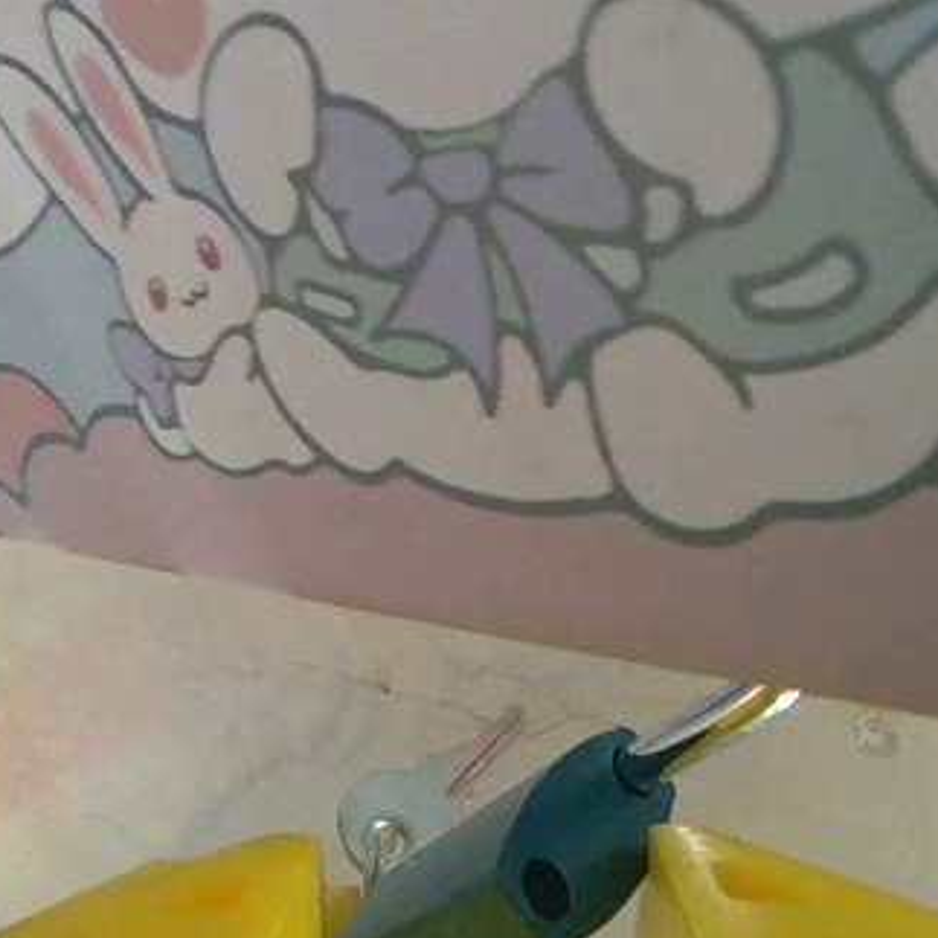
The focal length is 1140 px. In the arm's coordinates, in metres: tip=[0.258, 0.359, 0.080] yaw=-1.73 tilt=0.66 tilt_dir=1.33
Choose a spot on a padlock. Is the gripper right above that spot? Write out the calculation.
Padlock: at (492, 907)
Where the gripper would land: (478, 890)
Gap right in the image ≈ 0.004 m
Gap up in the image ≈ 0.004 m
Image right, in the arm's axes = (cos(yaw), sin(yaw)) = (cos(-1.73), sin(-1.73)) = (-0.159, -0.987)
Image up, in the arm's axes = (-sin(yaw), cos(yaw)) = (0.987, -0.159)
Move = gap right * image right + gap up * image up = 0.004 * (-0.159, -0.987) + 0.004 * (0.987, -0.159) = (0.003, -0.005) m
Target = tip + move = (0.258, 0.359) + (0.003, -0.005) = (0.261, 0.354) m
Distance to move = sqrt(0.003^2 + (-0.005)^2) = 0.006 m
Lined up (within 0.02 m)? 0.006 < 0.02, so yes
